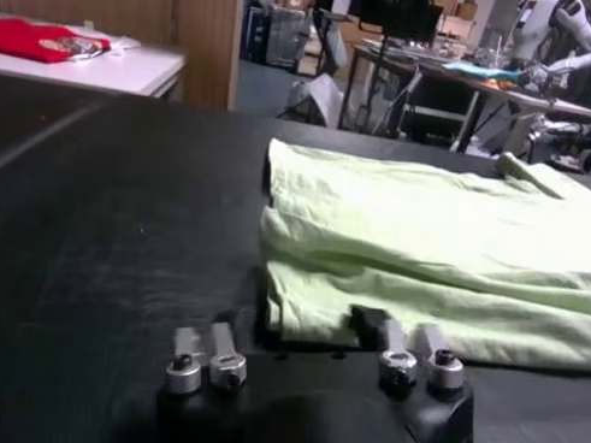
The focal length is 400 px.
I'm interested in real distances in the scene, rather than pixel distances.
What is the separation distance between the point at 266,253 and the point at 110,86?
0.501 m

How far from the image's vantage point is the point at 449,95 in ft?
12.400

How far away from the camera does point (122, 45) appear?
0.921 metres

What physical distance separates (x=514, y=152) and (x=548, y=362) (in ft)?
5.764

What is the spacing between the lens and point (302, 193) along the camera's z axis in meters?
0.386

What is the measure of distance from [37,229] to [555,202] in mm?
572

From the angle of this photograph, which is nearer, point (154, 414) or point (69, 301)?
point (154, 414)

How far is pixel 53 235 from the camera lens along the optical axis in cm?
26.1

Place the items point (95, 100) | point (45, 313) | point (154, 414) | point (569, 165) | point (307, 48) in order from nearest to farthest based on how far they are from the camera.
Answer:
point (154, 414)
point (45, 313)
point (95, 100)
point (569, 165)
point (307, 48)

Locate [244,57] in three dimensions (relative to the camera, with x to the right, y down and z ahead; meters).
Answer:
(-0.806, -2.601, 6.243)

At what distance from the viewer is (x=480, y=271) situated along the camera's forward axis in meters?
0.303

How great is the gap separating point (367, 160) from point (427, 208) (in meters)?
0.119

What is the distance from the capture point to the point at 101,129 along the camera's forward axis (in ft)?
1.461

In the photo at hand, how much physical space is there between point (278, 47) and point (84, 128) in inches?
230.07

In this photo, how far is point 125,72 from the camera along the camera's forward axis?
28.68 inches

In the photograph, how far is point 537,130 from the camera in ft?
6.640

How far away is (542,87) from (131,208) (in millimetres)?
2781

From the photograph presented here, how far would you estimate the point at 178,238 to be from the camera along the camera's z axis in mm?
289

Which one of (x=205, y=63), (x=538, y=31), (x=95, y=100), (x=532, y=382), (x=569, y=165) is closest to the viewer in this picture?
(x=532, y=382)

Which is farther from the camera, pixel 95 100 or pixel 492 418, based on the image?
pixel 95 100

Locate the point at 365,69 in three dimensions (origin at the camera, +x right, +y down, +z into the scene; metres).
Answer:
(0.681, -1.489, 3.884)

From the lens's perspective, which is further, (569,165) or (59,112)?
(569,165)

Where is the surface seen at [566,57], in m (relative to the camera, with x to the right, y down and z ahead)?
(1.675, -1.015, 2.468)
